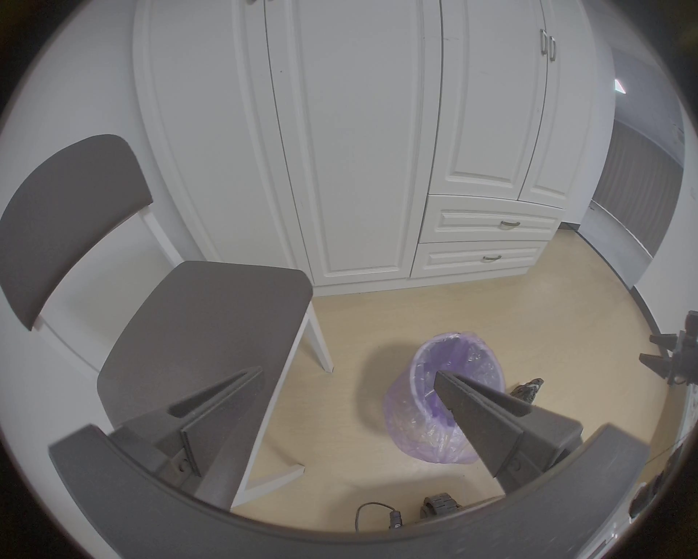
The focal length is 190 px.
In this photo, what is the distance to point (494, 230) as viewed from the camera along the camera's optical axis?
2.030 ft

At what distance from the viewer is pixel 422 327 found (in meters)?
0.71

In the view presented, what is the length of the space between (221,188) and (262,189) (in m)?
0.13

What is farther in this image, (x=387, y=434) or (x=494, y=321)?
(x=494, y=321)

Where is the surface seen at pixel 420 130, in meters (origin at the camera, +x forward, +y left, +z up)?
(0.386, -0.184, 0.386)

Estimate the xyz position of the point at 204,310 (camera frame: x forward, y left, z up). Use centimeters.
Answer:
(25.3, 23.0, -4.9)

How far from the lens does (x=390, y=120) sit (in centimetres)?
37.0

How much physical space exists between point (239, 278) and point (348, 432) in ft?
1.70

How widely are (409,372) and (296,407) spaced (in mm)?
395

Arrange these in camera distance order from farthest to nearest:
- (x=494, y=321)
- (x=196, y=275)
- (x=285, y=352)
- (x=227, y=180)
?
(x=494, y=321) → (x=227, y=180) → (x=196, y=275) → (x=285, y=352)

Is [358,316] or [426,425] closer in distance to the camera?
[426,425]

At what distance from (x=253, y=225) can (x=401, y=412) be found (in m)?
0.64

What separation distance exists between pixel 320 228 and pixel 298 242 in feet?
0.30

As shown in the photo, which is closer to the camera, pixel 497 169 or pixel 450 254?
pixel 497 169

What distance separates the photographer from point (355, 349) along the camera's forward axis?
66.1 centimetres

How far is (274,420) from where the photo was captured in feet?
1.61

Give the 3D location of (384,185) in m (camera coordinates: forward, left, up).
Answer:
(0.496, -0.103, 0.271)

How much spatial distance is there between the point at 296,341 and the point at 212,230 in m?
0.52

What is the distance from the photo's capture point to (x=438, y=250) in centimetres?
68.6

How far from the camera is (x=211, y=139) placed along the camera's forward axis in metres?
0.34

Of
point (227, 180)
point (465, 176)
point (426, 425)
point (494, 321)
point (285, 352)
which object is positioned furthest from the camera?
point (494, 321)

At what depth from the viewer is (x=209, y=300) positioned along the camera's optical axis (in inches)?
10.61

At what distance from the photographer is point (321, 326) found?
0.74 metres
